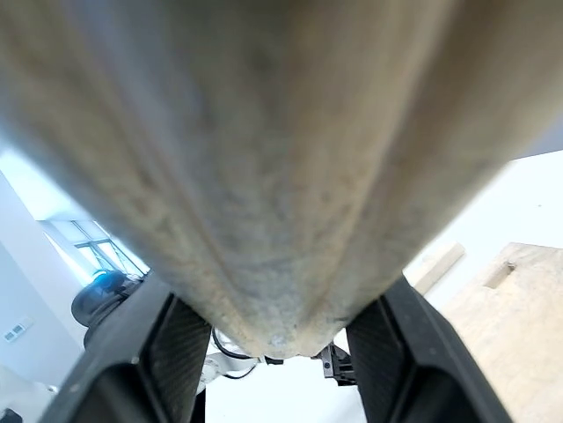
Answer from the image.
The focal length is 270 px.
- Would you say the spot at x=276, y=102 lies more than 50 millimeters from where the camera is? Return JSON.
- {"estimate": false}
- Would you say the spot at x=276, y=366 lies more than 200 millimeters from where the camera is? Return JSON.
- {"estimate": true}
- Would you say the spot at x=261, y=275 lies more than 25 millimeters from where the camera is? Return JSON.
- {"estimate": true}
